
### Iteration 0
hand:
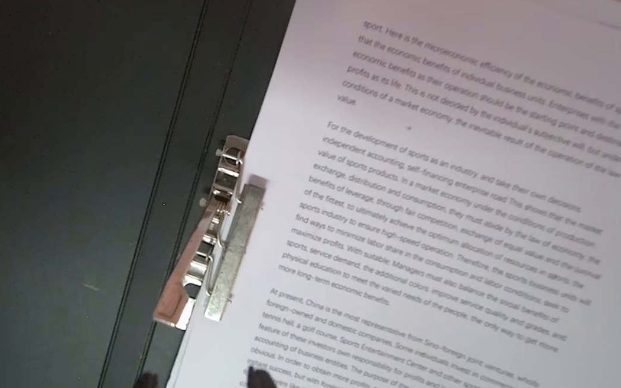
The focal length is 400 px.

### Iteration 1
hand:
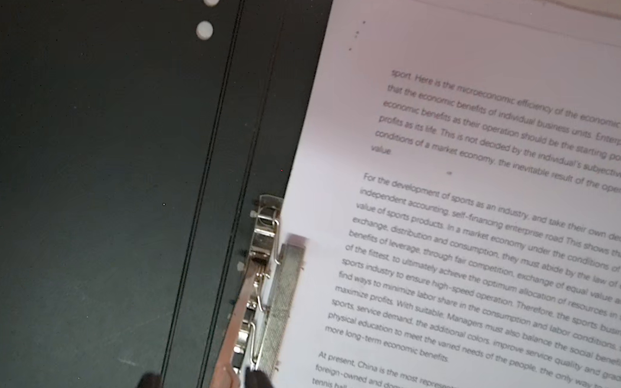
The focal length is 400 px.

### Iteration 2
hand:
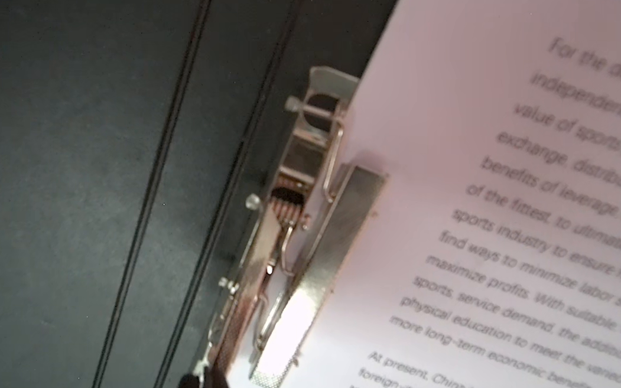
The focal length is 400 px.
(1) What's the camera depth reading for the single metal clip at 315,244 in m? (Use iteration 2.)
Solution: Approximately 0.111 m
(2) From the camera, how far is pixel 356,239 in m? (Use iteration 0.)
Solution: Approximately 0.217 m

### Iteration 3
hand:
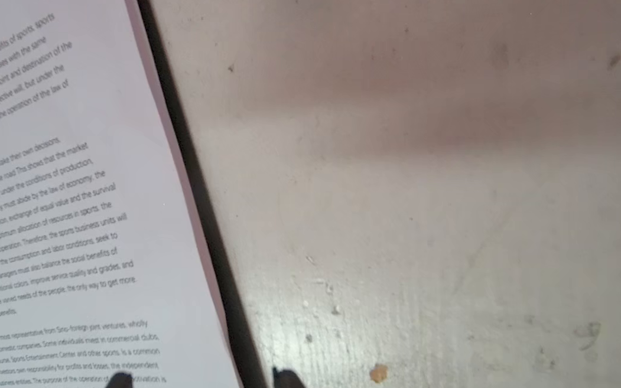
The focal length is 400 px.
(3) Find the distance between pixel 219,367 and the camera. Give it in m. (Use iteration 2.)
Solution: Approximately 0.121 m
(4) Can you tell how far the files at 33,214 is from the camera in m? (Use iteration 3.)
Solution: Approximately 0.165 m
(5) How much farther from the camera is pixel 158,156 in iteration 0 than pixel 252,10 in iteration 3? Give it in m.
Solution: 0.052 m
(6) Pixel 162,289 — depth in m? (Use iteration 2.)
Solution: Approximately 0.113 m
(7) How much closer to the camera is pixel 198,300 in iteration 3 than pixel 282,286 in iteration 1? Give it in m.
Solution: 0.032 m
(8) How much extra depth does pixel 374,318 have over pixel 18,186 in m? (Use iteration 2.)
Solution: Approximately 0.026 m
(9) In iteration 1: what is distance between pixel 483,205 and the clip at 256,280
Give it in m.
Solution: Approximately 0.110 m
